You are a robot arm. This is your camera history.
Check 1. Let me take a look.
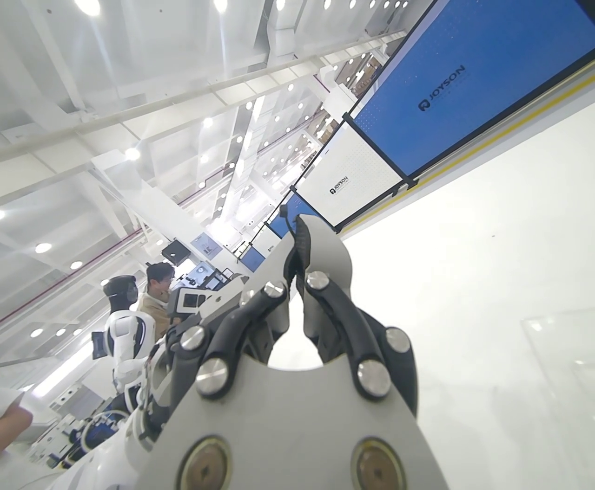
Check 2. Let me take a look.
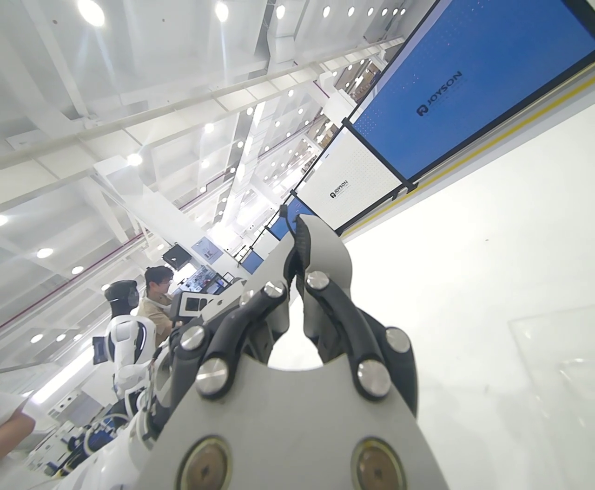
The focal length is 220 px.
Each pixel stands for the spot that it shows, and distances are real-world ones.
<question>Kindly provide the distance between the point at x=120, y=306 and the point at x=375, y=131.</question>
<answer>2.7 metres</answer>
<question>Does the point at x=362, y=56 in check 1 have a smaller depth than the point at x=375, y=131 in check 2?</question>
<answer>Nope</answer>
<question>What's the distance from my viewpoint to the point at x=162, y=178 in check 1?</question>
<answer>5.0 metres</answer>
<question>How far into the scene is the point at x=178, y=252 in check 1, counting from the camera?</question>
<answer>4.3 metres</answer>
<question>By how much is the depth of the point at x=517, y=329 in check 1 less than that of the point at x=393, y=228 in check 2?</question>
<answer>0.3 metres</answer>
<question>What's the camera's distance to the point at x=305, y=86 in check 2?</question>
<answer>6.4 metres</answer>
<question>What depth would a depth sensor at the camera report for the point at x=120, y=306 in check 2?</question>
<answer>1.6 metres</answer>
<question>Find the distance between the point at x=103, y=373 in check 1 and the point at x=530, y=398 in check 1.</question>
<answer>6.7 metres</answer>
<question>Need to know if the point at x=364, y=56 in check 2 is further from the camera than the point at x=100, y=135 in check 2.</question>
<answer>Yep</answer>
